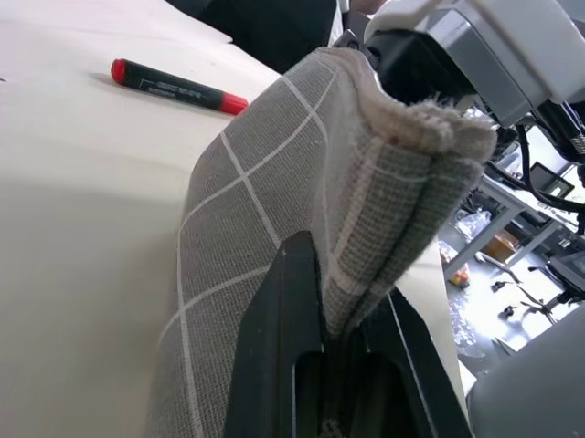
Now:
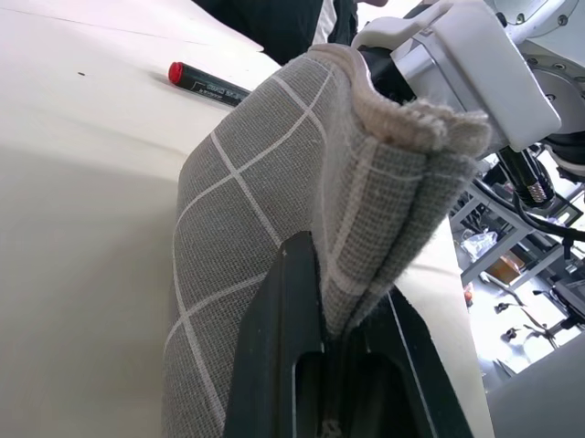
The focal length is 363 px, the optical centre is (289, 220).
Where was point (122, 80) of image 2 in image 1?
[53, 83]
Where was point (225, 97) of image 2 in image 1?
[179, 94]
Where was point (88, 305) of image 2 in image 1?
out of view
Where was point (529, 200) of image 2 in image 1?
moved
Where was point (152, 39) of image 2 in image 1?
[97, 36]
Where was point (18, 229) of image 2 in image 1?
out of view
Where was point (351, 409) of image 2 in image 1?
on the gripper
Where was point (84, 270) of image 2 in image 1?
out of view
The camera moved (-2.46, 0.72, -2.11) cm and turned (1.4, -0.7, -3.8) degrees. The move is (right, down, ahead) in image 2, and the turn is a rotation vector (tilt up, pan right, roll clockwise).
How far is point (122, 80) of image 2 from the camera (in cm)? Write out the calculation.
Match in image 1: (53, 83)
Lens distortion: small
Without the rotation = (53, 83) rotated by (-1.4, 0.7, 3.8) degrees = (71, 79)
Shift in x = 71 − 122 = -51 px
Pixels from centre = 71 − 289 = -218 px
Depth = (focal length × move right − pixels from centre × move ahead) / shift = (363 × (-2.46) − (-218) × (-2.11)) / (-51) = (-892.98 − 459.98) / (-51) = -1352.96 / (-51) = 26.5 cm
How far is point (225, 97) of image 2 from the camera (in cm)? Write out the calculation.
Match in image 1: (179, 94)
Lens distortion: small
Without the rotation = (179, 94) rotated by (-1.4, 0.7, 3.8) degrees = (193, 98)
Shift in x = 193 − 225 = -32 px
Pixels from centre = 193 − 289 = -96 px
Depth = (focal length × move right − pixels from centre × move ahead) / shift = (363 × (-2.46) − (-96) × (-2.11)) / (-32) = (-892.98 − 202.56) / (-32) = -1095.54 / (-32) = 34.2 cm
